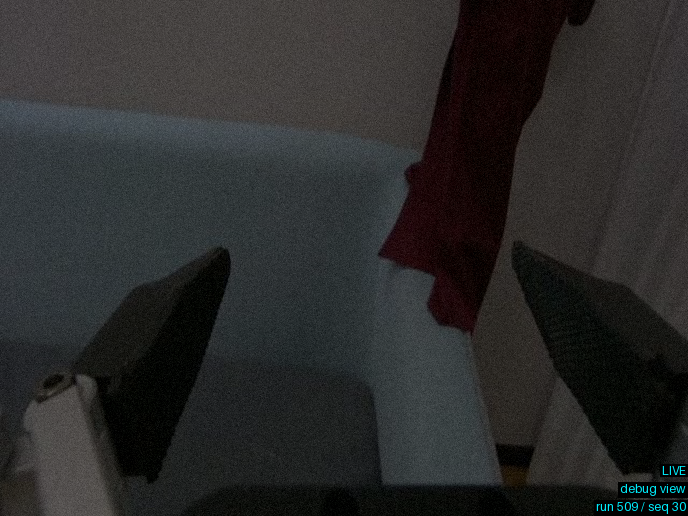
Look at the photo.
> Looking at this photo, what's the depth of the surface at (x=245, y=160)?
The surface at (x=245, y=160) sits 73.5 cm from the camera.
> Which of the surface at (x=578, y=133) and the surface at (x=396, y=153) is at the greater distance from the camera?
Looking at the surface at (x=578, y=133) and the surface at (x=396, y=153), the one further back is the surface at (x=578, y=133).
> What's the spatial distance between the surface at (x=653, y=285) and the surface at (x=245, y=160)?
Taking depth into account, the surface at (x=653, y=285) and the surface at (x=245, y=160) are 85.7 cm apart.
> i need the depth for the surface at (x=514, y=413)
Measured from the camera, the surface at (x=514, y=413) is 111.2 cm away.
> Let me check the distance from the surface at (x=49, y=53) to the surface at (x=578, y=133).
Measured in 3D, the distance from the surface at (x=49, y=53) to the surface at (x=578, y=133) is 123.6 cm.
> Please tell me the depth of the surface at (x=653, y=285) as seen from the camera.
Along the camera's viewing axis, the surface at (x=653, y=285) is 69.7 cm out.
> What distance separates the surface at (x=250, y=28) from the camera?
The camera sees the surface at (x=250, y=28) at a depth of 75.8 cm.
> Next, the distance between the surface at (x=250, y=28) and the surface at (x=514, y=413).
The surface at (x=514, y=413) lies at a distance from the surface at (x=250, y=28) of about 112.1 cm.
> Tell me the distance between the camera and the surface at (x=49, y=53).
From the lens, the surface at (x=49, y=53) is about 76.7 cm away.
